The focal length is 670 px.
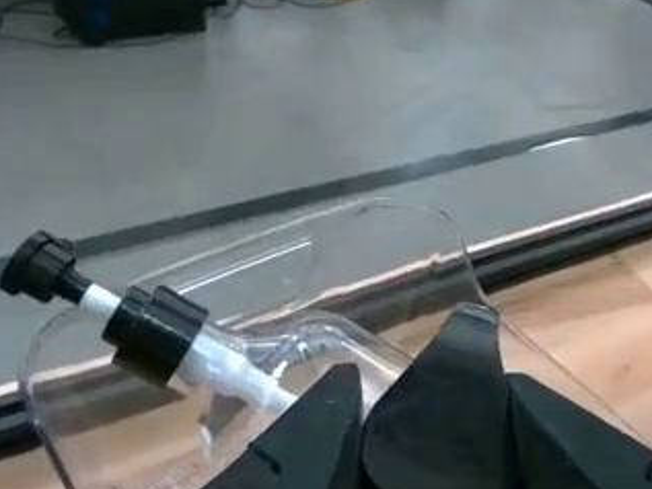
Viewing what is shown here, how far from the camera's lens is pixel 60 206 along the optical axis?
6.194 feet

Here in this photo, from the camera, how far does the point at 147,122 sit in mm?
2219

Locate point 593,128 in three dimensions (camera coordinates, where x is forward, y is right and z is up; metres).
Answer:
(2.345, 0.963, 0.417)

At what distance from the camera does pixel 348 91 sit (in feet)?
8.01

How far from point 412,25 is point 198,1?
2.927ft

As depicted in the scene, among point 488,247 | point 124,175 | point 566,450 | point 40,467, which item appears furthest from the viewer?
point 124,175

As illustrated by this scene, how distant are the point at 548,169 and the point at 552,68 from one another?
0.76 m

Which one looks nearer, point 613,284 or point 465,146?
point 613,284

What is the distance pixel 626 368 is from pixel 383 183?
168.5cm

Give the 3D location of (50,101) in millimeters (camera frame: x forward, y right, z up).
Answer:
(2277, -892, 463)

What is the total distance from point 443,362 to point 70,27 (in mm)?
2841

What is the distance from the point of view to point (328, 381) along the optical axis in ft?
0.32

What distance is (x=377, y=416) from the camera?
9.3 cm

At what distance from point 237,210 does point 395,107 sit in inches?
31.10

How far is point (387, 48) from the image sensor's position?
271.8 centimetres

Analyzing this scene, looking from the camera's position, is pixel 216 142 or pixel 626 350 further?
pixel 216 142

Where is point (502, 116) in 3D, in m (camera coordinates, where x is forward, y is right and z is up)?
(2.375, 0.638, 0.460)

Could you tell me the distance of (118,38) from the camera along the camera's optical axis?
2.64 meters

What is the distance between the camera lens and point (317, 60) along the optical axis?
2604 millimetres

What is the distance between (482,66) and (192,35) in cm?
114.8

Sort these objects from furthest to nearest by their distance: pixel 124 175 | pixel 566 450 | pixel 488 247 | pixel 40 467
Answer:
pixel 124 175 → pixel 488 247 → pixel 40 467 → pixel 566 450

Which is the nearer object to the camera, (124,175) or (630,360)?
(630,360)

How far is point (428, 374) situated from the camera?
9.8 cm
